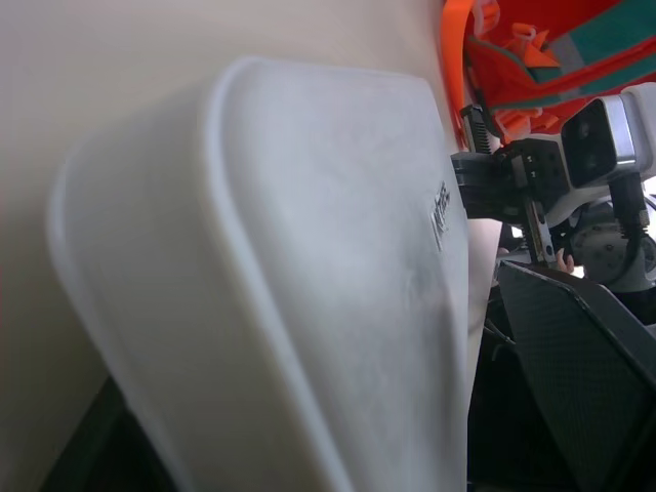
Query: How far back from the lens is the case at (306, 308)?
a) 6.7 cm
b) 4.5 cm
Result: a
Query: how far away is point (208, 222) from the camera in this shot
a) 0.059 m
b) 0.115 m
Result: a
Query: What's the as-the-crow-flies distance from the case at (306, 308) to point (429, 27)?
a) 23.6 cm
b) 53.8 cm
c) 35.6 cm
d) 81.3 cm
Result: c
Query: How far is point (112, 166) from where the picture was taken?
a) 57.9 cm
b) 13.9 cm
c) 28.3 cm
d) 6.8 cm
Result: d
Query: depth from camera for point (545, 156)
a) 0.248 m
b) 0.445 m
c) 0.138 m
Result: a
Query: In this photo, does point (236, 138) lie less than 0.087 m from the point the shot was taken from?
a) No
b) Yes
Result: b
